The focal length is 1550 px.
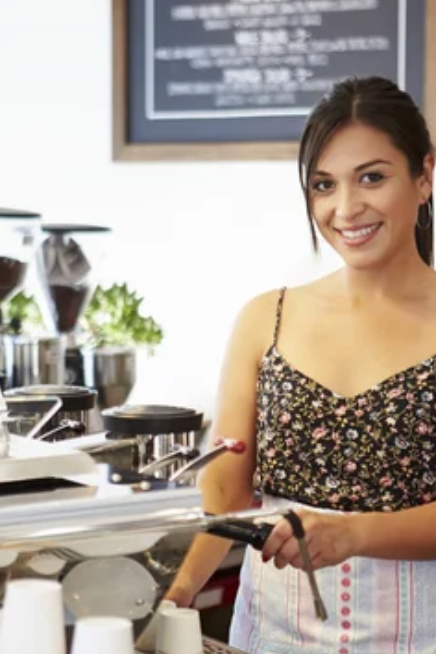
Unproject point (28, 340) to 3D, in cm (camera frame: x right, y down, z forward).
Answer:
(-41, 3, 333)

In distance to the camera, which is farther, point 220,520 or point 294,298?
point 294,298

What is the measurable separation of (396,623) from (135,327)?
1550 millimetres

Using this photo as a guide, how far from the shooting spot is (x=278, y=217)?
3.71m

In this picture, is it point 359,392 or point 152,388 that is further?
point 152,388

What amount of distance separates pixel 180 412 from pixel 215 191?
5.84 feet

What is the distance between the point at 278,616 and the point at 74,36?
2.07 m

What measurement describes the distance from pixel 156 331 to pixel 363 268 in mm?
1351

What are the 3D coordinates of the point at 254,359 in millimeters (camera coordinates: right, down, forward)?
(57, 51, 2466)

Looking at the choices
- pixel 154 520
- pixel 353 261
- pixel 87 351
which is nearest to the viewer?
pixel 154 520

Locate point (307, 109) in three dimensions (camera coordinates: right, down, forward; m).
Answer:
(0.21, -0.51, 3.64)

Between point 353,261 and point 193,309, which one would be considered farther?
point 193,309

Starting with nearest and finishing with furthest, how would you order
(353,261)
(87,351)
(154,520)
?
1. (154,520)
2. (353,261)
3. (87,351)

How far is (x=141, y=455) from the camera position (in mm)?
2037

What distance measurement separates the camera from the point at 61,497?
5.24 feet

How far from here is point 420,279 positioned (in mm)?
2392

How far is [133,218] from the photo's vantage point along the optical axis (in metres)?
3.91

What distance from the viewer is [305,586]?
89.8 inches

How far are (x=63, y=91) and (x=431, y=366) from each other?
6.28 ft

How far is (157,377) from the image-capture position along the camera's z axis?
390 cm

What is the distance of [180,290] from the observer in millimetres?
3867

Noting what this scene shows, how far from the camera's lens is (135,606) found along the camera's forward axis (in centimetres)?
160

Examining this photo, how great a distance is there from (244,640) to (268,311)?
20.5 inches
